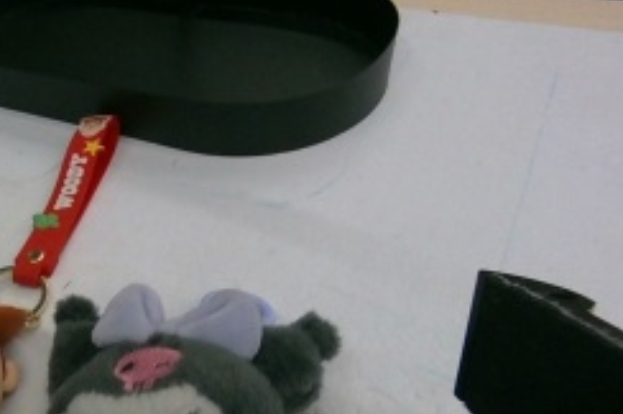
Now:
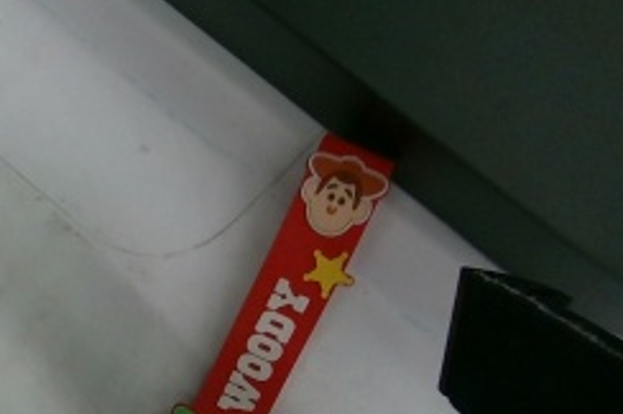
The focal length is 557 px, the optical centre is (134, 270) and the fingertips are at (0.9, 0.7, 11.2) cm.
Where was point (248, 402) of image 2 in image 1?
[68, 203]
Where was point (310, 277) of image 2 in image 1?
[85, 150]
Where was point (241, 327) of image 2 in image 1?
[61, 177]
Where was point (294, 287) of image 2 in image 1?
[80, 155]
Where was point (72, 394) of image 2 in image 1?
out of view
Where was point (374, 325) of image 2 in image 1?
[128, 180]
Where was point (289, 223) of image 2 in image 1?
[74, 138]
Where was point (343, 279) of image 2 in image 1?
[100, 147]
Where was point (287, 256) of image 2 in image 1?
[75, 147]
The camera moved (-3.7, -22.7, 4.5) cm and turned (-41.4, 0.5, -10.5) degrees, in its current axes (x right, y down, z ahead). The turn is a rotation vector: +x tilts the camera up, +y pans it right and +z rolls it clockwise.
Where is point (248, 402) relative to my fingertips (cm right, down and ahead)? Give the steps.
Match in image 1: (68, 203)
Lens distortion: small
Without the rotation = (68, 203) rotated by (41.4, -0.5, 10.5) degrees = (100, -373)
Shift in y = -373 − 402 = -775 px
Pixels from centre = -373 − 270 = -643 px
Depth = (focal length × move down − pixels from centre × move ahead) ÷ shift = (557 × (-22.7) − (-643) × 4.5) ÷ (-775) = (-12643.9 − (-2893.5)) ÷ (-775) = -9750.4 ÷ (-775) = 12.6 cm
Right of the camera = (x − centre x) × depth ÷ focal length = (248 − 134) × 12.6 ÷ 557 = 2.6 cm
Down from the camera = (y − centre y) × depth ÷ focal length = (402 − 270) × 12.6 ÷ 557 = 3.0 cm
Offset = (right, down, depth) − fingertips = (2.6, 3.0, 12.6) − (0.9, 0.7, 11.2) = (1.7, 2.3, 1.4) cm
Would closing now pinch that exact spot? no
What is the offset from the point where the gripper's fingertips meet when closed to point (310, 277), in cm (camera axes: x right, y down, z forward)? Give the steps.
Match in image 1: (85, 150)
Lens distortion: small
Without the rotation = (85, 150) rotated by (41.4, -0.5, 10.5) degrees = (139, -498)
Shift in y = -498 − 277 = -775 px
Pixels from centre = -498 − 270 = -768 px
Depth = (focal length × move down − pixels from centre × move ahead) ÷ shift = (557 × (-22.7) − (-768) × 4.5) ÷ (-775) = (-12643.9 − (-3456)) ÷ (-775) = -9187.9 ÷ (-775) = 11.9 cm
Right of the camera = (x − centre x) × depth ÷ focal length = (310 − 134) × 11.9 ÷ 557 = 3.8 cm
Down from the camera = (y − centre y) × depth ÷ focal length = (277 − 270) × 11.9 ÷ 557 = 0.1 cm
Offset = (right, down, depth) − fingertips = (3.8, 0.1, 11.9) − (0.9, 0.7, 11.2) = (2.9, -0.6, 0.7) cm
Would closing now pinch that exact spot? maybe
